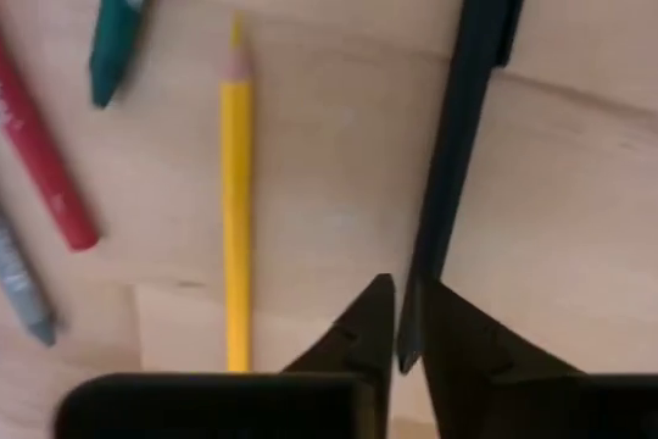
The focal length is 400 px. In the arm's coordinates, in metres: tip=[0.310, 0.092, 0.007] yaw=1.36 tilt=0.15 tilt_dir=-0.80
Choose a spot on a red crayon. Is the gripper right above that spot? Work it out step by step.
Red crayon: at (35, 139)
Spot straight below the gripper: (408, 260)
Error right in the picture ≈ -0.103 m
Error up in the picture ≈ 0.037 m
Picture right, in the arm's axes = (cos(yaw), sin(yaw)) = (cos(1.36), sin(1.36)) = (0.209, 0.978)
Picture up, in the arm's axes = (-sin(yaw), cos(yaw)) = (-0.978, 0.209)
Move = error right * picture right + error up * picture up = -0.103 * (0.209, 0.978) + 0.037 * (-0.978, 0.209) = (-0.058, -0.093) m
Target = tip + move = (0.310, 0.092) + (-0.058, -0.093) = (0.252, -0.001) m
Distance to move = sqrt((-0.058)^2 + (-0.093)^2) = 0.110 m
Lined up (within 0.02 m)? 0.110 >= 0.02, so no
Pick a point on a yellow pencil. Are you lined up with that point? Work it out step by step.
Yellow pencil: at (235, 209)
Spot straight below the gripper: (408, 260)
Error right in the picture ≈ -0.051 m
Error up in the picture ≈ 0.018 m
Picture right, in the arm's axes = (cos(yaw), sin(yaw)) = (cos(1.36), sin(1.36)) = (0.209, 0.978)
Picture up, in the arm's axes = (-sin(yaw), cos(yaw)) = (-0.978, 0.209)
Move = error right * picture right + error up * picture up = -0.051 * (0.209, 0.978) + 0.018 * (-0.978, 0.209) = (-0.028, -0.046) m
Target = tip + move = (0.310, 0.092) + (-0.028, -0.046) = (0.282, 0.046) m
Distance to move = sqrt((-0.028)^2 + (-0.046)^2) = 0.054 m
Lined up (within 0.02 m)? 0.054 >= 0.02, so no
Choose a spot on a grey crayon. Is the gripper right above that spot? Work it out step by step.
Grey crayon: at (14, 281)
Spot straight below the gripper: (408, 260)
Error right in the picture ≈ -0.134 m
Error up in the picture ≈ -0.012 m
Picture right, in the arm's axes = (cos(yaw), sin(yaw)) = (cos(1.36), sin(1.36)) = (0.209, 0.978)
Picture up, in the arm's axes = (-sin(yaw), cos(yaw)) = (-0.978, 0.209)
Move = error right * picture right + error up * picture up = -0.134 * (0.209, 0.978) + (-0.012) * (-0.978, 0.209) = (-0.016, -0.134) m
Target = tip + move = (0.310, 0.092) + (-0.016, -0.134) = (0.294, -0.042) m
Distance to move = sqrt((-0.016)^2 + (-0.134)^2) = 0.135 m
Lined up (within 0.02 m)? 0.135 >= 0.02, so no
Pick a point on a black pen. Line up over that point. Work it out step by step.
Black pen: at (453, 149)
Spot straight below the gripper: (408, 260)
Error right in the picture ≈ 0.010 m
Error up in the picture ≈ 0.036 m
Picture right, in the arm's axes = (cos(yaw), sin(yaw)) = (cos(1.36), sin(1.36)) = (0.209, 0.978)
Picture up, in the arm's axes = (-sin(yaw), cos(yaw)) = (-0.978, 0.209)
Move = error right * picture right + error up * picture up = 0.010 * (0.209, 0.978) + 0.036 * (-0.978, 0.209) = (-0.033, 0.017) m
Target = tip + move = (0.310, 0.092) + (-0.033, 0.017) = (0.277, 0.109) m
Distance to move = sqrt((-0.033)^2 + 0.017^2) = 0.037 m
Lined up already (within 0.02 m)? 0.037 >= 0.02, so no
